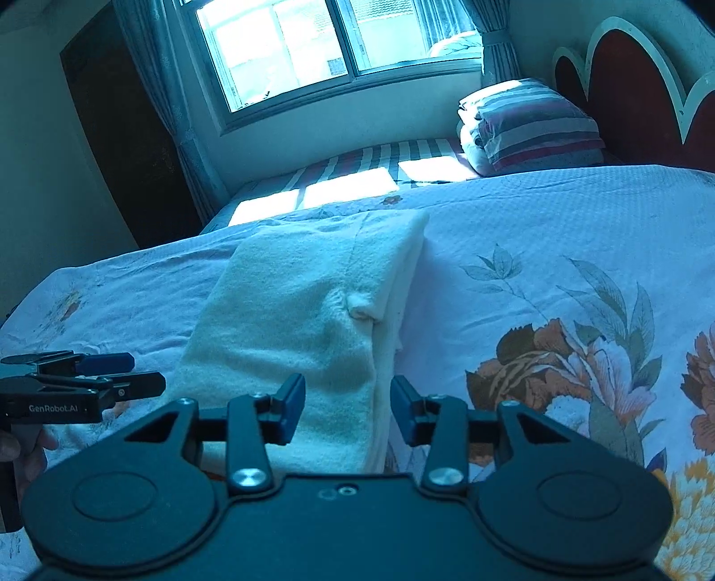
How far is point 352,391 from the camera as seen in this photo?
176mm

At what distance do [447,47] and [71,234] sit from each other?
2673 mm

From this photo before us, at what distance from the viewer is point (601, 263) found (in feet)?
0.695

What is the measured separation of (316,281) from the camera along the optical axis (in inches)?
9.43

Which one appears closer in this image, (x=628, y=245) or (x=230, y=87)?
(x=628, y=245)

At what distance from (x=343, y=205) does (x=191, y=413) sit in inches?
15.33

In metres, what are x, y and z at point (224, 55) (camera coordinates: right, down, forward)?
(-0.756, -1.511, 1.461)

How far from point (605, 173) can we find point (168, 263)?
2.108 ft

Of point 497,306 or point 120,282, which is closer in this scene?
point 497,306

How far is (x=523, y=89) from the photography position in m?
0.976

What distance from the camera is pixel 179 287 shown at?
14.74 inches

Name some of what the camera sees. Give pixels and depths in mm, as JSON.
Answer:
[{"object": "floral bedspread", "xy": [558, 313], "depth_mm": 195}]

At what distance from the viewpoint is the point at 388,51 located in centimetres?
140.5

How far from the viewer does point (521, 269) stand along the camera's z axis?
0.239 m

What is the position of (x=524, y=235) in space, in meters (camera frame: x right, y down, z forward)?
(0.161, -0.065, 0.270)

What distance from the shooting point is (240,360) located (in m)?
0.217

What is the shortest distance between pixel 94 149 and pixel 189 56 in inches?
43.62
